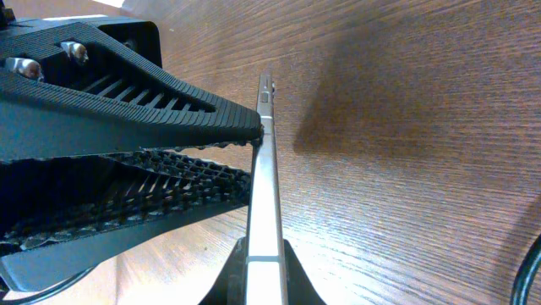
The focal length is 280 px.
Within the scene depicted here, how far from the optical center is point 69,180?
0.332 ft

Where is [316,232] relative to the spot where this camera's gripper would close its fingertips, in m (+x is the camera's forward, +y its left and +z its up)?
(0.097, -0.034, -0.022)

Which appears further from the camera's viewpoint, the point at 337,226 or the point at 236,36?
the point at 236,36

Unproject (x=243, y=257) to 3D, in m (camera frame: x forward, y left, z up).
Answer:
(0.076, 0.007, -0.029)

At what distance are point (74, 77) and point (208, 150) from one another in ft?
0.76

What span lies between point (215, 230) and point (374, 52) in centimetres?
23.9

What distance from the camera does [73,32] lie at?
9.1 cm

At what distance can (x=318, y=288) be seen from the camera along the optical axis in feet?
0.62

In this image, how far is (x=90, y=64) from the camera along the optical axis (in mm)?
94

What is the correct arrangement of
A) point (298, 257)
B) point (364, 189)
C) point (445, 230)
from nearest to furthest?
point (445, 230) < point (364, 189) < point (298, 257)

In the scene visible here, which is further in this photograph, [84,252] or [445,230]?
[445,230]

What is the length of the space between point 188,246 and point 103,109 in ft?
1.09

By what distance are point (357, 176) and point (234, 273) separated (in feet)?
0.39

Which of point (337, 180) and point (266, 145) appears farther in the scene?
point (337, 180)

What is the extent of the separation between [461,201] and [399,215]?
0.102 feet

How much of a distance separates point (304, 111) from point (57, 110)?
15.9 centimetres

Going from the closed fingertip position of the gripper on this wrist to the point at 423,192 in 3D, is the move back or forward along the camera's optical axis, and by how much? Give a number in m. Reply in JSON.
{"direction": "forward", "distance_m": 0.043}

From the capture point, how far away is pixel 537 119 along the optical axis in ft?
0.35

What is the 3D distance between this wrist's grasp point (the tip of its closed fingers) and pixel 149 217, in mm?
41

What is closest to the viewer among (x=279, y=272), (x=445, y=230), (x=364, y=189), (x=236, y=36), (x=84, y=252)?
(x=279, y=272)

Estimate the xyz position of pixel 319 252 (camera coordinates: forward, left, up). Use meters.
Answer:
(0.189, -0.036, -0.069)

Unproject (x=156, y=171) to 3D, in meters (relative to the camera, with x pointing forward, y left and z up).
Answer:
(0.119, 0.048, -0.009)

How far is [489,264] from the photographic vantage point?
0.12 m

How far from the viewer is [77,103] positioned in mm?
67

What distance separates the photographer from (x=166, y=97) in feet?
0.32

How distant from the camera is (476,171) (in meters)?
0.12

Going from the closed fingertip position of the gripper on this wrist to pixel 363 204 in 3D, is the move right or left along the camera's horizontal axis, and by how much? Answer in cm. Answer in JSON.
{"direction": "right", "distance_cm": 5.8}
